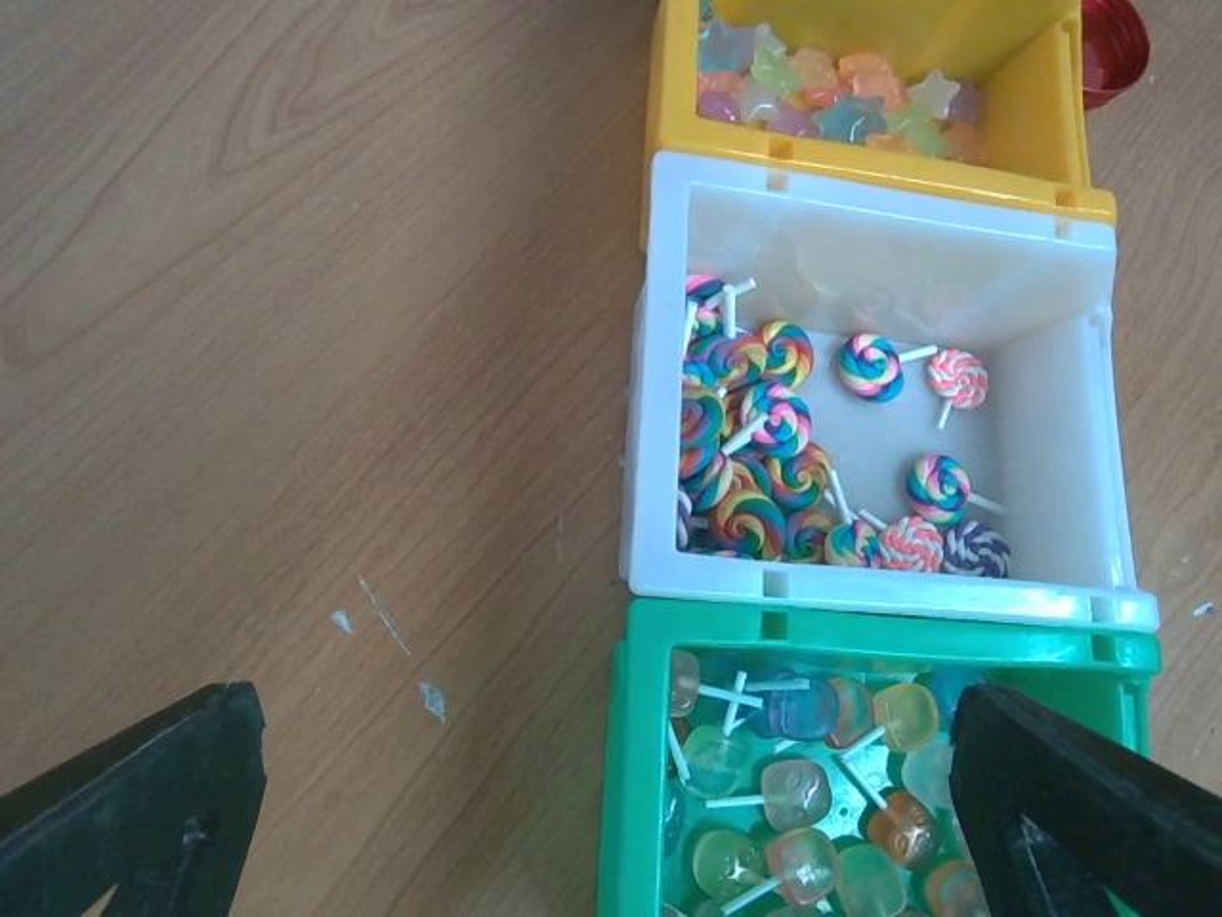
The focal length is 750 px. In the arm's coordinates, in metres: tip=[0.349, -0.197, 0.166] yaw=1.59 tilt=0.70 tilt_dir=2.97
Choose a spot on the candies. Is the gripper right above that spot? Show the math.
Candies: pixel (774, 467)
Spot straight below the gripper: (535, 685)
Offset right in the picture ≈ 0.080 m
Offset up in the picture ≈ 0.072 m
Picture right, in the arm's axes = (cos(yaw), sin(yaw)) = (cos(1.59), sin(1.59)) = (-0.019, 1.000)
Picture up, in the arm's axes = (-sin(yaw), cos(yaw)) = (-1.000, -0.019)
Move = offset right × picture right + offset up × picture up = 0.080 × (-0.019, 1.000) + 0.072 × (-1.000, -0.019) = (-0.074, 0.079) m
Target = tip + move = (0.349, -0.197) + (-0.074, 0.079) = (0.275, -0.118) m
Distance to move = √((-0.074)² + 0.079²) = 0.108 m
Lined up (within 0.02 m)? 0.108 ≥ 0.02, so no
